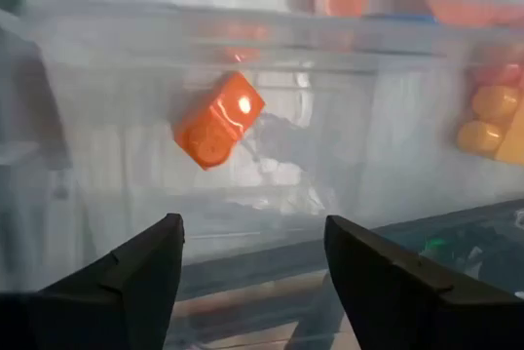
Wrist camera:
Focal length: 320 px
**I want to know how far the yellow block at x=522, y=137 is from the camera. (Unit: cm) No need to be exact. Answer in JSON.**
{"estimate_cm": 27}

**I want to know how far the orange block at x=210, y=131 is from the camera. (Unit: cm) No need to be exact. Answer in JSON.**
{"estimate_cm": 19}

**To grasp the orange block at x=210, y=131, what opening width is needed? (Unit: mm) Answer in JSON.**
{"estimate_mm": 31}

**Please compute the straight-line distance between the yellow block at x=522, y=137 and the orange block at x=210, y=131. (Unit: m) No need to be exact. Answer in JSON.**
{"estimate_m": 0.28}

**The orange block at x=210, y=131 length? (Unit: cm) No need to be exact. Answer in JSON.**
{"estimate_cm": 6}

